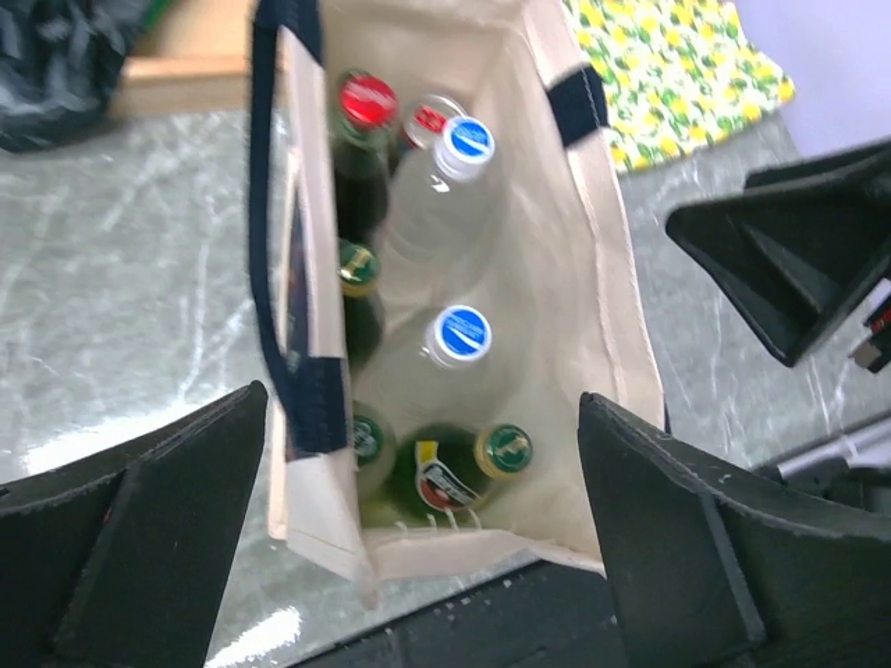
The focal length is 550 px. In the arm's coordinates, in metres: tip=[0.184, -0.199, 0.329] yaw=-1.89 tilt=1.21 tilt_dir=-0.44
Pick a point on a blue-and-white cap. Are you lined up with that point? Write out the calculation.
Blue-and-white cap: at (465, 145)
Spot straight below the gripper: (348, 452)
Gap right in the picture ~ 0.049 m
Gap up in the picture ~ 0.171 m
Picture right, in the arm's axes = (cos(yaw), sin(yaw)) = (cos(-1.89), sin(-1.89)) = (-0.314, -0.949)
Picture up, in the arm's axes = (-sin(yaw), cos(yaw)) = (0.949, -0.314)
Move = gap right * picture right + gap up * picture up = 0.049 * (-0.314, -0.949) + 0.171 * (0.949, -0.314) = (0.147, -0.100) m
Goal = tip + move = (0.184, -0.199) + (0.147, -0.100) = (0.331, -0.299) m
Length of the move = sqrt(0.147**2 + (-0.100)**2) = 0.178 m
Lined up (within 0.02 m)? 0.178 >= 0.02, so no
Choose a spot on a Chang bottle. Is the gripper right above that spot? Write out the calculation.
Chang bottle: at (450, 466)
Spot straight below the gripper: (348, 452)
Gap right in the picture ~ 0.062 m
Gap up in the picture ~ -0.004 m
Picture right, in the arm's axes = (cos(yaw), sin(yaw)) = (cos(-1.89), sin(-1.89)) = (-0.314, -0.949)
Picture up, in the arm's axes = (-sin(yaw), cos(yaw)) = (0.949, -0.314)
Move = gap right * picture right + gap up * picture up = 0.062 * (-0.314, -0.949) + (-0.004) * (0.949, -0.314) = (-0.023, -0.058) m
Goal = tip + move = (0.184, -0.199) + (-0.023, -0.058) = (0.161, -0.257) m
Length of the move = sqrt((-0.023)**2 + (-0.058)**2) = 0.062 m
Lined up (within 0.02 m)? 0.062 >= 0.02, so no
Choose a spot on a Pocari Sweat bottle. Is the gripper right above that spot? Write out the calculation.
Pocari Sweat bottle: at (440, 198)
Spot straight below the gripper: (348, 452)
Gap right in the picture ~ 0.046 m
Gap up in the picture ~ 0.157 m
Picture right, in the arm's axes = (cos(yaw), sin(yaw)) = (cos(-1.89), sin(-1.89)) = (-0.314, -0.949)
Picture up, in the arm's axes = (-sin(yaw), cos(yaw)) = (0.949, -0.314)
Move = gap right * picture right + gap up * picture up = 0.046 * (-0.314, -0.949) + 0.157 * (0.949, -0.314) = (0.135, -0.093) m
Goal = tip + move = (0.184, -0.199) + (0.135, -0.093) = (0.319, -0.292) m
Length of the move = sqrt(0.135**2 + (-0.093)**2) = 0.164 m
Lined up (within 0.02 m)? 0.164 >= 0.02, so no
